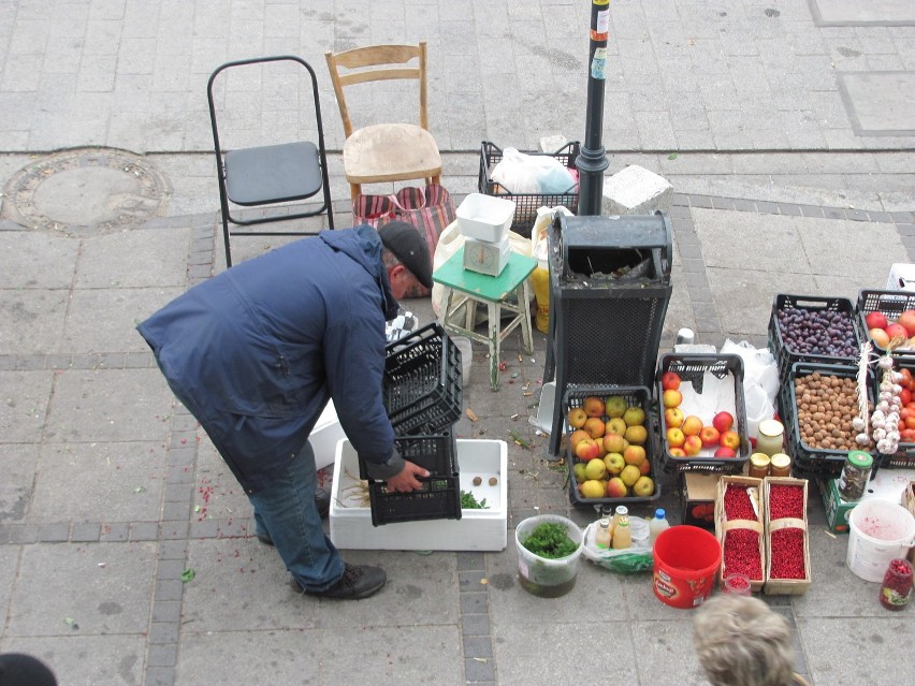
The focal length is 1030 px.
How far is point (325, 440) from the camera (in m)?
5.246
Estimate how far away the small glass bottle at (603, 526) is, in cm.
480.9
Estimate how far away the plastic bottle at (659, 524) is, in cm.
476.6
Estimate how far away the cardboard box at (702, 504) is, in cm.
494.9
